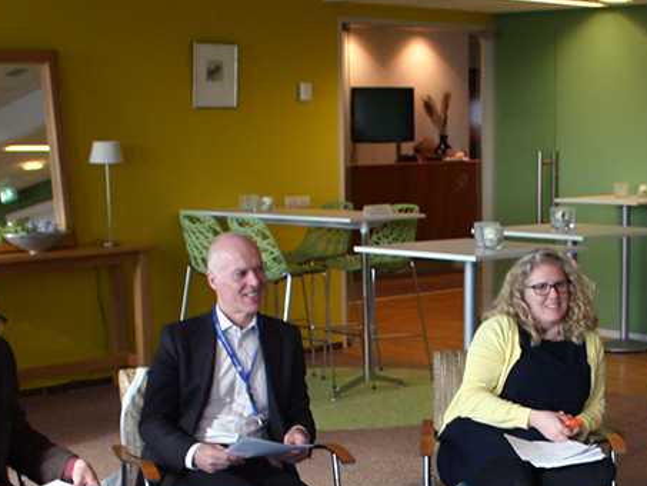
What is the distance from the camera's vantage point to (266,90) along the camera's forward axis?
27.5 feet

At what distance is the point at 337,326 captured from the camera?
8.47 m

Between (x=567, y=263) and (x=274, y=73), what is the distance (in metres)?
4.77

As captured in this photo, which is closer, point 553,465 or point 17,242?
point 553,465

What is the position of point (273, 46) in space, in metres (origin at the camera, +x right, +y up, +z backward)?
(-0.32, 1.31, -8.38)

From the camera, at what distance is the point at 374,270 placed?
752 centimetres

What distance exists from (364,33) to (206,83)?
4534 mm

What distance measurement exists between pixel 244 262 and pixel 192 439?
0.55m

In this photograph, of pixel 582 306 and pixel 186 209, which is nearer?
pixel 582 306

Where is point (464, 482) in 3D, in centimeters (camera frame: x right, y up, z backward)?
(43, -74, -375)

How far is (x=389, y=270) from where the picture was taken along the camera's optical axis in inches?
300

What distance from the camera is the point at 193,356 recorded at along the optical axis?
150 inches

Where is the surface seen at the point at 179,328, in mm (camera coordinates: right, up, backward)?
(-435, -260, -3810)

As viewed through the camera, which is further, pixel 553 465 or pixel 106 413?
pixel 106 413

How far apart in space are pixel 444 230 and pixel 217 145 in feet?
14.6

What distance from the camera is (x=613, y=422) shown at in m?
6.24

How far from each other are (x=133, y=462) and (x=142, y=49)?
14.9 feet

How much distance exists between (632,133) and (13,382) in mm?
6196

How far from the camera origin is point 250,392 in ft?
12.7

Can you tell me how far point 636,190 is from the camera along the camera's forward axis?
343 inches

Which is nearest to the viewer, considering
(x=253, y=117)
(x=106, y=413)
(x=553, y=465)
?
(x=553, y=465)

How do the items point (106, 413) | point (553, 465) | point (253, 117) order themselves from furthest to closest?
point (253, 117) > point (106, 413) > point (553, 465)

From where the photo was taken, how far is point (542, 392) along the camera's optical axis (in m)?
3.85
